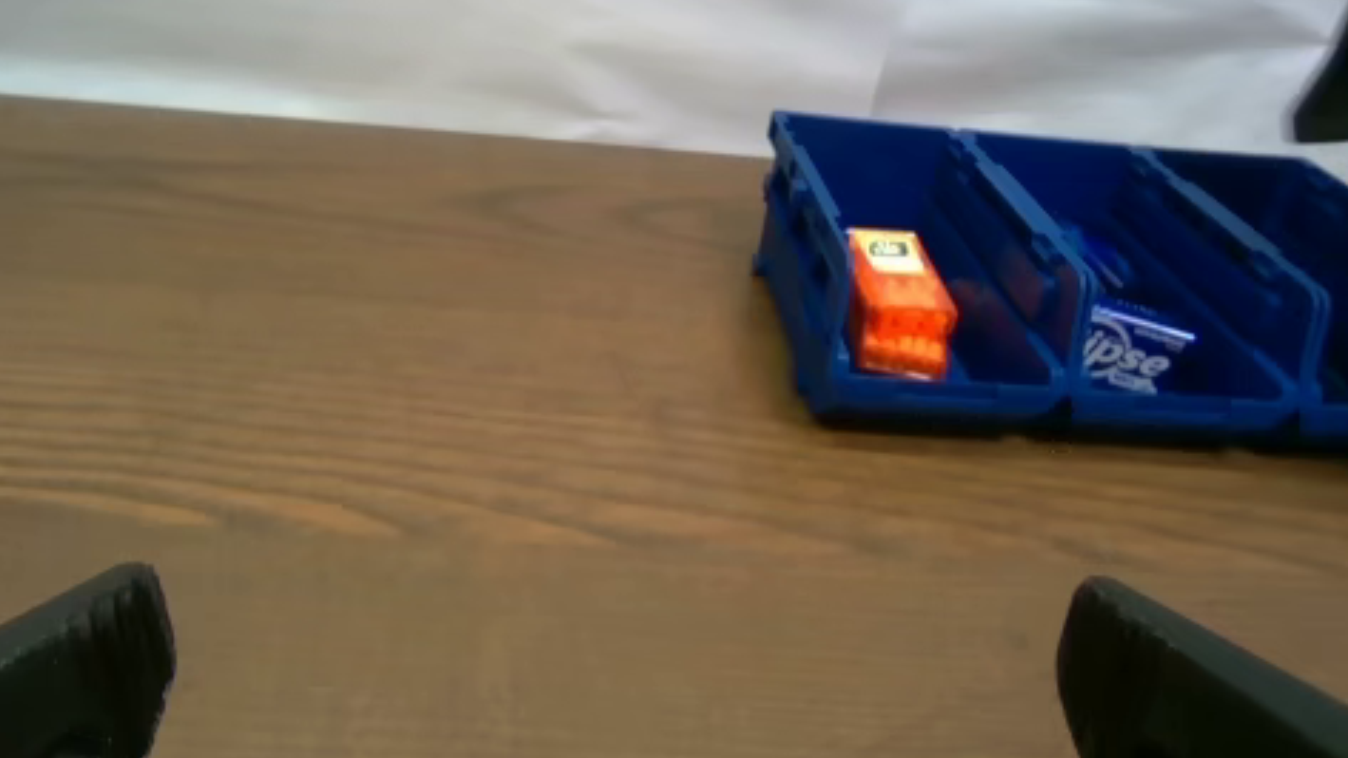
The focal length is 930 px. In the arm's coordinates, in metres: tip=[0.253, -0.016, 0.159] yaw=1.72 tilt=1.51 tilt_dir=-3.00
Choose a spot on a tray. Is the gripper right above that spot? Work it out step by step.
Tray: pixel (802, 274)
Spot straight below the gripper: below the picture
Error right in the picture ≈ 0.087 m
Error up in the picture ≈ 0.303 m
Picture right, in the arm's axes = (cos(yaw), sin(yaw)) = (cos(1.72), sin(1.72)) = (-0.149, 0.989)
Picture up, in the arm's axes = (-sin(yaw), cos(yaw)) = (-0.989, -0.149)
Move = error right * picture right + error up * picture up = 0.087 * (-0.149, 0.989) + 0.303 * (-0.989, -0.149) = (-0.313, 0.041) m
Target = tip + move = (0.253, -0.016) + (-0.313, 0.041) = (-0.060, 0.025) m
Distance to move = sqrt((-0.313)^2 + 0.041^2) = 0.316 m
Lined up (within 0.02 m)? 0.316 >= 0.02, so no
